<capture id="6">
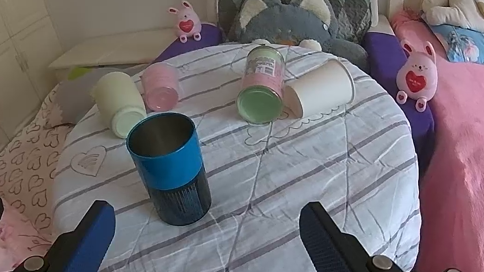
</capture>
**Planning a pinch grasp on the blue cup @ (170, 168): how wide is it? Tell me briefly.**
Measured across, the blue cup @ (170, 168) comes to 62 mm.

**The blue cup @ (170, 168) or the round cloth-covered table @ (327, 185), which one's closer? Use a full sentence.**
Measured from the camera, the closer of the round cloth-covered table @ (327, 185) and the blue cup @ (170, 168) is the blue cup.

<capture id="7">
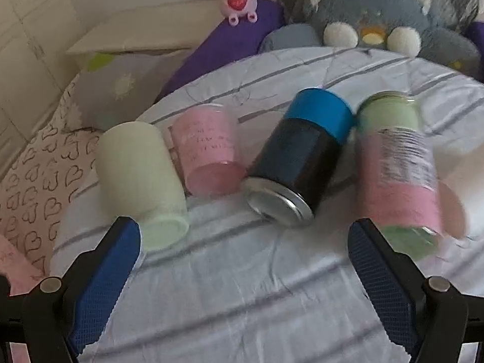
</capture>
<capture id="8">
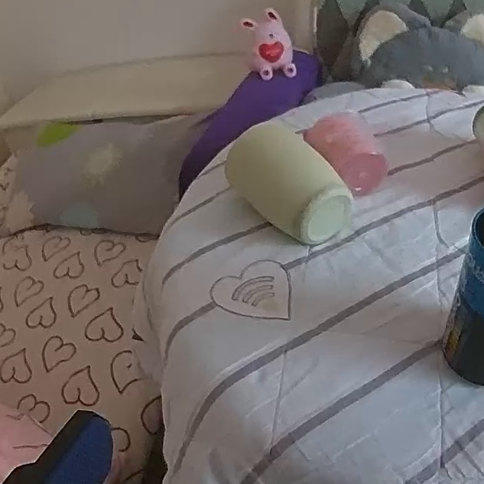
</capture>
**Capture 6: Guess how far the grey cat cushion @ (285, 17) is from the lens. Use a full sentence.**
The camera sees the grey cat cushion @ (285, 17) at a depth of 984 mm.

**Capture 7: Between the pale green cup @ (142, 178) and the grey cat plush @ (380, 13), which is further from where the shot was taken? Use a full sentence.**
Of the grey cat plush @ (380, 13) and the pale green cup @ (142, 178), the one farther from the camera is the grey cat plush.

